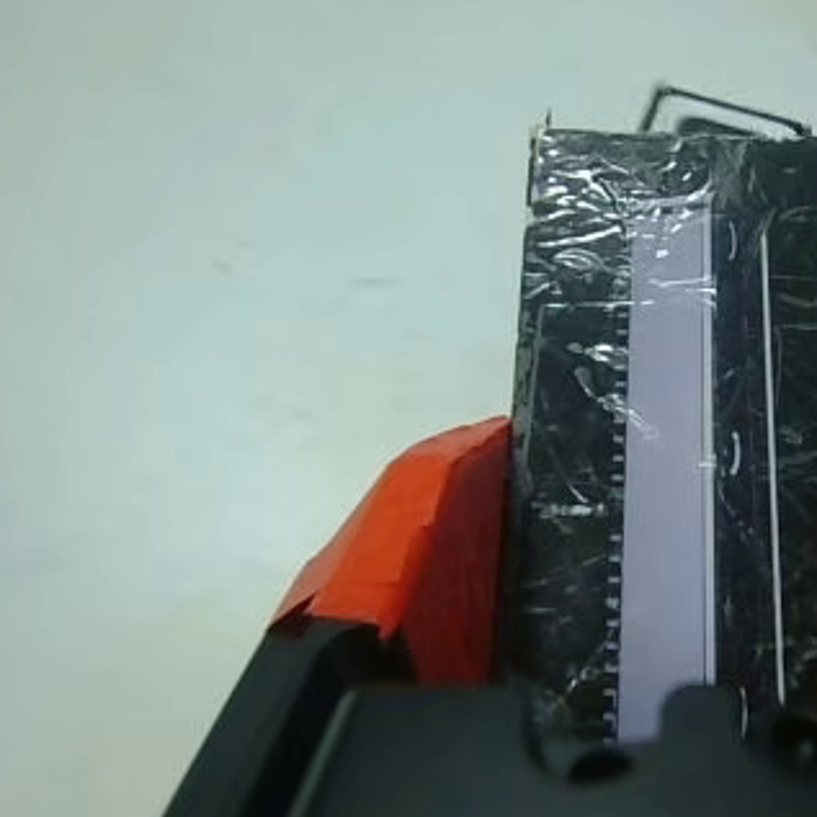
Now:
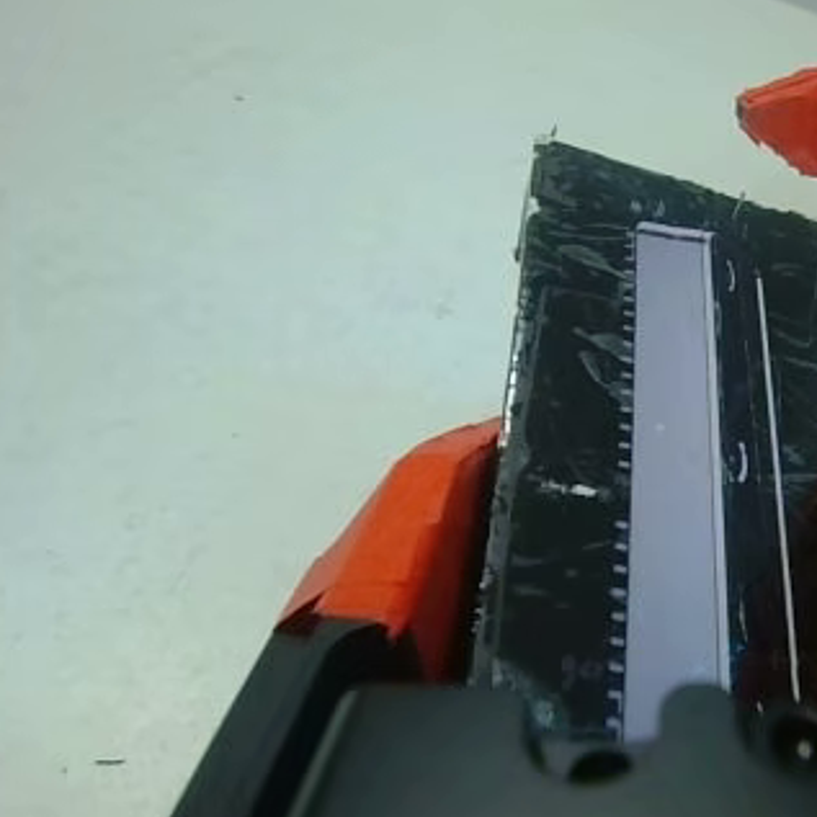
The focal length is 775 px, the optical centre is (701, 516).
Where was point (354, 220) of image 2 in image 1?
[492, 4]
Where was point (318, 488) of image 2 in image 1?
[458, 182]
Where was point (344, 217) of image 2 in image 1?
[484, 2]
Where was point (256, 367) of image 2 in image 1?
[419, 103]
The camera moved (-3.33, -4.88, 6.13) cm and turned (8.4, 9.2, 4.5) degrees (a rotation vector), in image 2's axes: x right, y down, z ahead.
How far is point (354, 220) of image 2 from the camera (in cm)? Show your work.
Same point in image 1: (492, 4)
Lens distortion: small
Without the rotation = (492, 4) rotated by (-8.4, -9.2, -4.5) degrees = (339, 151)
Disparity in y = 151 − 220 = -69 px
Pixels from centre = 151 − 516 = -365 px
Depth = (focal length × move down − pixels from centre × move ahead) ÷ disparity = (775 × (-4.88) − (-365) × 6.13) ÷ (-69) = (-3782 − (-2237.45)) ÷ (-69) = -1544.55 ÷ (-69) = 22.4 cm
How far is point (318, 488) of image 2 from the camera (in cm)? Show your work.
Same point in image 1: (458, 182)
Lens distortion: small
Without the rotation = (458, 182) rotated by (-8.4, -9.2, -4.5) degrees = (307, 317)
Disparity in y = 317 − 488 = -171 px
Pixels from centre = 317 − 516 = -199 px
Depth = (focal length × move down − pixels from centre × move ahead) ÷ disparity = (775 × (-4.88) − (-199) × 6.13) ÷ (-171) = (-3782 − (-1219.87)) ÷ (-171) = -2562.13 ÷ (-171) = 15.0 cm
